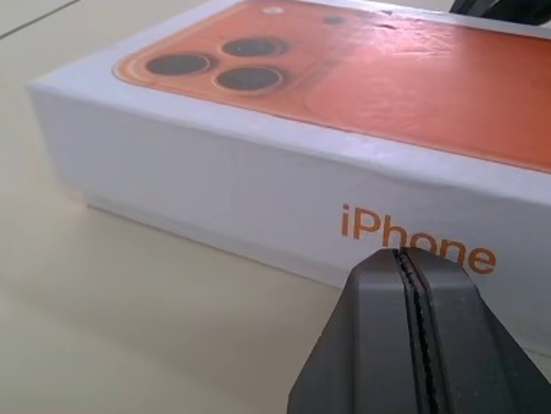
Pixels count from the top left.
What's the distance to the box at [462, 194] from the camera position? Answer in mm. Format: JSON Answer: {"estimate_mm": 90}
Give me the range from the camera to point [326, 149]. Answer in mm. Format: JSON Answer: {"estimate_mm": 101}
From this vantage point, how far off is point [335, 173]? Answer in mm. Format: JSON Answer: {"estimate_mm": 101}
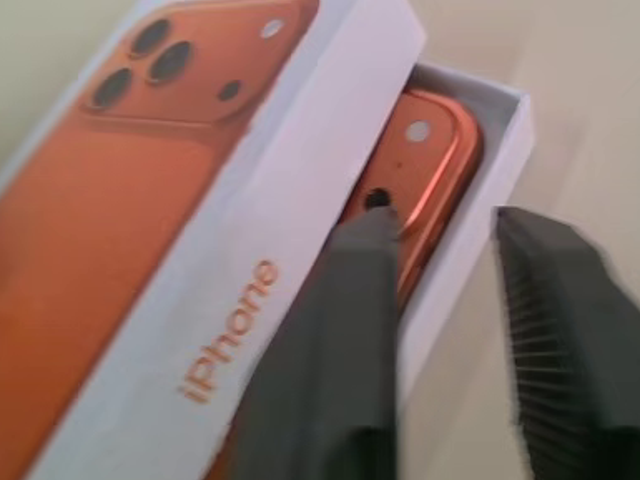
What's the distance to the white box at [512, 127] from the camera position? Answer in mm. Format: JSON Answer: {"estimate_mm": 148}
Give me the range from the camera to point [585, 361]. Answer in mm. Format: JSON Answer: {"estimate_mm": 63}
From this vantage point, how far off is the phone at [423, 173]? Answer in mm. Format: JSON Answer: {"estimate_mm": 143}
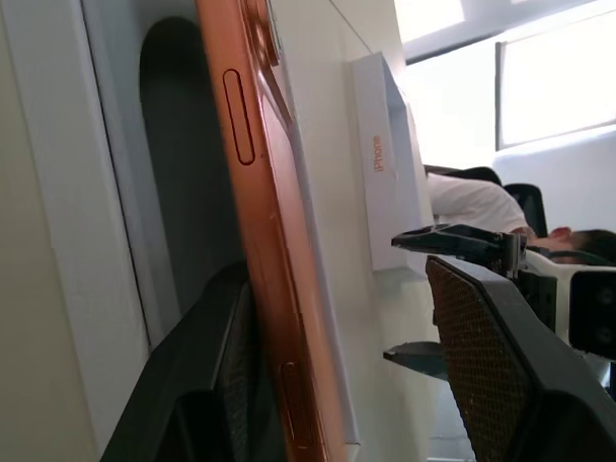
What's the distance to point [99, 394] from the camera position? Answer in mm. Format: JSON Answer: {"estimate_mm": 87}
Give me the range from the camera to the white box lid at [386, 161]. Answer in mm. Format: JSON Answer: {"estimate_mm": 341}
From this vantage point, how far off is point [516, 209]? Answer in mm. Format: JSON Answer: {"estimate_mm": 1036}
